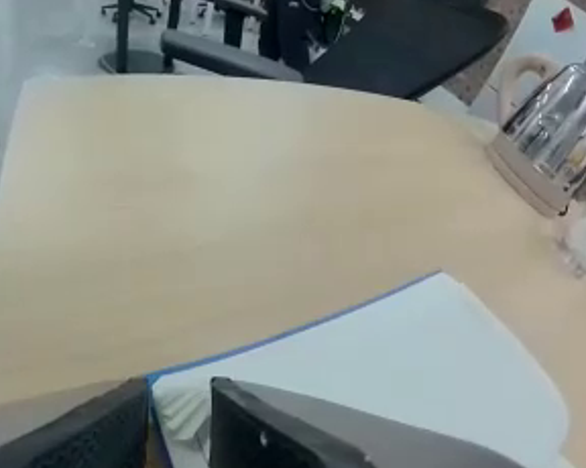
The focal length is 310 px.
**Is the spot at (11, 232) nearer than 0.22 metres to the camera or not? Answer yes or no.**
Yes.

**Seen from the camera, which is farther off, the spot at (222, 178) or the spot at (64, 351)?**
The spot at (222, 178).

**What is the depth value of the spot at (346, 381) in metres?**
0.142 metres.

